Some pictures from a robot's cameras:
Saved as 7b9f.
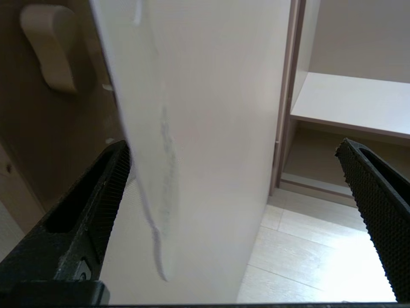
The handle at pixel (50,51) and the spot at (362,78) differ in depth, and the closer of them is the handle at pixel (50,51).
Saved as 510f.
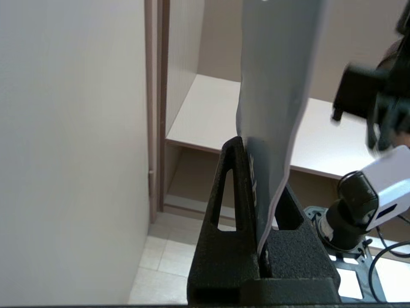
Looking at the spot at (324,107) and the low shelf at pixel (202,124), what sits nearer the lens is the low shelf at pixel (202,124).
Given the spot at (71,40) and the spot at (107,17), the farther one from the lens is the spot at (107,17).
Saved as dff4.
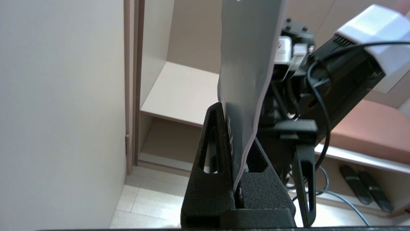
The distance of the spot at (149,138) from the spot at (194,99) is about 43 centimetres.
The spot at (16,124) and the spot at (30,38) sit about 12 centimetres from each other.
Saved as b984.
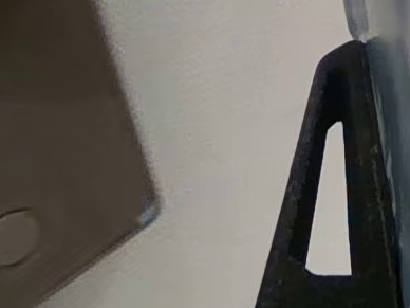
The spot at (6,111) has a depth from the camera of 18 centimetres.
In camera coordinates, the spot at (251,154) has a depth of 28 centimetres.
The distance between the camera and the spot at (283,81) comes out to 28 centimetres.
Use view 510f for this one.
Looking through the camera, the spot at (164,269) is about 107 centimetres away.
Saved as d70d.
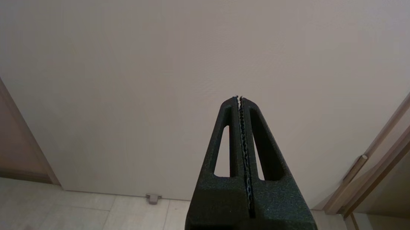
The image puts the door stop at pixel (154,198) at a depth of 86 centimetres.
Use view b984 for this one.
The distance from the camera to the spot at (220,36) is 25 centimetres.
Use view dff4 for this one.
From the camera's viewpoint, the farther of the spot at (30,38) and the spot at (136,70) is the spot at (136,70).
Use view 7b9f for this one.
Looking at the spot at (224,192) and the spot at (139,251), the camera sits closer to the spot at (139,251).
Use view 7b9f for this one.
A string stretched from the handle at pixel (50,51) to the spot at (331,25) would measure 142 centimetres.
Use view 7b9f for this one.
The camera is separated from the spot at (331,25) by 127 centimetres.
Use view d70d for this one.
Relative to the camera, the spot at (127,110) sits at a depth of 61 centimetres.
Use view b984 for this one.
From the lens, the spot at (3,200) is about 20 centimetres away.
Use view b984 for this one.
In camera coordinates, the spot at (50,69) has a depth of 18 centimetres.
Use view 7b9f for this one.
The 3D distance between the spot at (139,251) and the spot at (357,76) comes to 141 centimetres.
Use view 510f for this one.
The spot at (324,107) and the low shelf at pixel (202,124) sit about 58 centimetres from each other.
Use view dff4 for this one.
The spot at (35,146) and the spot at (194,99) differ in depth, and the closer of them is the spot at (35,146).
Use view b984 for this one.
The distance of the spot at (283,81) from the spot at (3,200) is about 12 centimetres.
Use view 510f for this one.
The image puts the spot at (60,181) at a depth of 41 centimetres.
